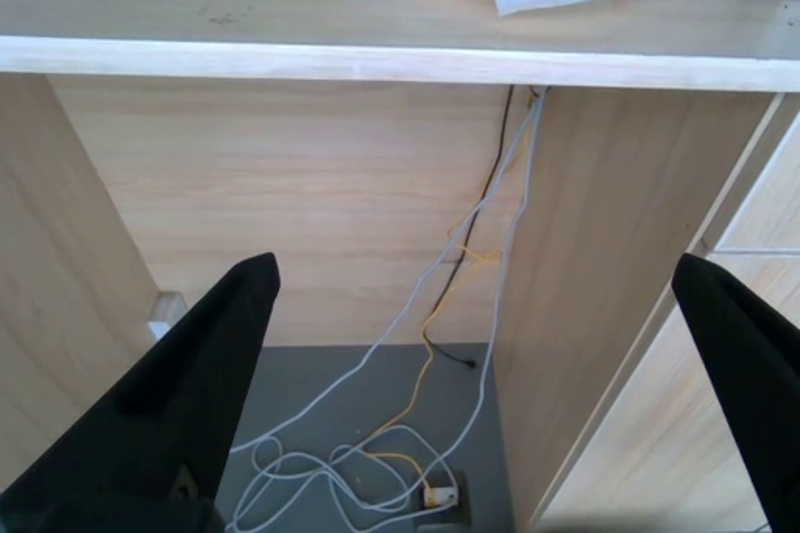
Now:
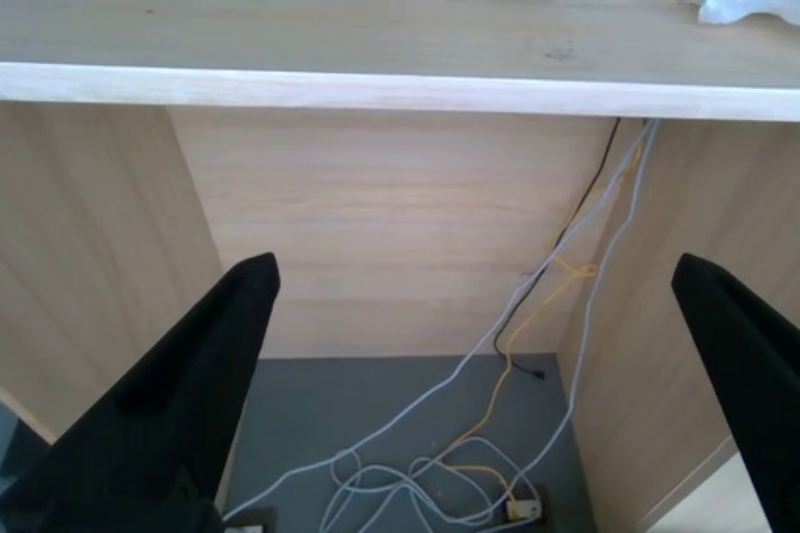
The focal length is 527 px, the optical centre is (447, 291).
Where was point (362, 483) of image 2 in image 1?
[281, 470]
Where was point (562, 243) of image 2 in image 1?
[474, 231]
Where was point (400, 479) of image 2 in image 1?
[319, 466]
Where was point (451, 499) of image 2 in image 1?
[368, 486]
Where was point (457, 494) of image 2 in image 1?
[375, 481]
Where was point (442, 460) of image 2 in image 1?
[363, 447]
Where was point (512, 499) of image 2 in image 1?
[427, 486]
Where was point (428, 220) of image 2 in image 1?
[336, 207]
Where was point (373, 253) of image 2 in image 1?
[288, 240]
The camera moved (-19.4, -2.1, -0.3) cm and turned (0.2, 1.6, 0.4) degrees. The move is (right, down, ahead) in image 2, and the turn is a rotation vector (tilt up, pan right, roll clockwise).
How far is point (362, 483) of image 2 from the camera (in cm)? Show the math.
Same point in image 1: (281, 470)
Lens distortion: small
With the camera's turn undone = (281, 470) rotated by (-0.2, -1.6, -0.4) degrees = (266, 475)
Shift in x = 266 − 362 = -96 px
Pixels from centre = 266 − 447 = -181 px
Depth = (focal length × move right − pixels from centre × move ahead) / shift = (527 × (-19.4) − (-181) × (-0.3)) / (-96) = (-10223.8 − 54.3) / (-96) = -10278.1 / (-96) = 107.1 cm
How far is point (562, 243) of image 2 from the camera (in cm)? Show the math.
Same point in image 1: (474, 231)
Lens distortion: small
With the camera's turn undone = (474, 231) rotated by (-0.2, -1.6, -0.4) degrees = (459, 233)
Shift in x = 459 − 562 = -103 px
Pixels from centre = 459 − 447 = 12 px
Depth = (focal length × move right − pixels from centre × move ahead) / shift = (527 × (-19.4) − 12 × (-0.3)) / (-103) = (-10223.8 − (-3.6)) / (-103) = -10220.2 / (-103) = 99.2 cm
